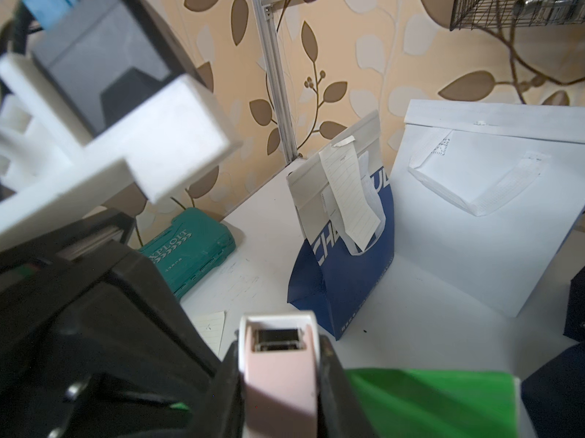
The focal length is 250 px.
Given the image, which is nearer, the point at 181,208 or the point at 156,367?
the point at 156,367

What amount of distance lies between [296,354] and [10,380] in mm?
87

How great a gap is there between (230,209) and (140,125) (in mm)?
739

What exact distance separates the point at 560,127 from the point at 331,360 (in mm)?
401

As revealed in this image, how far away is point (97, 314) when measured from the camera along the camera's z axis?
0.086 metres

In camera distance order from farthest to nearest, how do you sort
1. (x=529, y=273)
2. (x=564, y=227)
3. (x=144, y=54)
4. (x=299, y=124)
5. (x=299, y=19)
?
(x=299, y=124) → (x=299, y=19) → (x=529, y=273) → (x=564, y=227) → (x=144, y=54)

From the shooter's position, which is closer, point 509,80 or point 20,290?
point 20,290

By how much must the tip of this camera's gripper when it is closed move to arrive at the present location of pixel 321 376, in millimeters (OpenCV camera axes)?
(14, -8, -26)

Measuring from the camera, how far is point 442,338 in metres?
0.380

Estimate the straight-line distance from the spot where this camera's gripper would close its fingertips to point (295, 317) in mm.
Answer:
27

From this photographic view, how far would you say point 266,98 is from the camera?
75.0 centimetres

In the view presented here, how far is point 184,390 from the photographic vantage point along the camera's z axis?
103mm

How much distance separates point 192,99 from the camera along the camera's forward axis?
6.0 cm

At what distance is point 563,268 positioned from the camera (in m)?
0.423

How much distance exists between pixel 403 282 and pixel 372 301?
6.6cm

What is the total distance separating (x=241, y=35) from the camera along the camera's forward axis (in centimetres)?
62.2

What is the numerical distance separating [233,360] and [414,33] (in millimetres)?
594

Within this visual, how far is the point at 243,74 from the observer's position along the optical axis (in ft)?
2.172

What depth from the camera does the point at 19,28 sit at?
6.4cm

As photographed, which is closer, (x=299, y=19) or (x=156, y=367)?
(x=156, y=367)

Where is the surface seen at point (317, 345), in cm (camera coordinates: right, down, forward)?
(0.7, 3.6, 7.6)

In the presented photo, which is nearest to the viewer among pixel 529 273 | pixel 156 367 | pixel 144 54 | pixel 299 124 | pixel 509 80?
pixel 144 54

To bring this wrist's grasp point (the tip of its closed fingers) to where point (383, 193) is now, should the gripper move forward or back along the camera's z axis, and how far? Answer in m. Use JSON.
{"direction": "forward", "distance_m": 0.309}

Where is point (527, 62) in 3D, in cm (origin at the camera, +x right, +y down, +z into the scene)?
(37.0, -23.1, 41.2)

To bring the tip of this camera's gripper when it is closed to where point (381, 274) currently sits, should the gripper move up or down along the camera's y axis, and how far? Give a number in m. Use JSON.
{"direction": "down", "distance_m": 0.043}

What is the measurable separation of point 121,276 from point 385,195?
382 mm

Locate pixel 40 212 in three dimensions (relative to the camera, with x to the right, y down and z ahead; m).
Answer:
(-0.070, -0.002, 0.063)
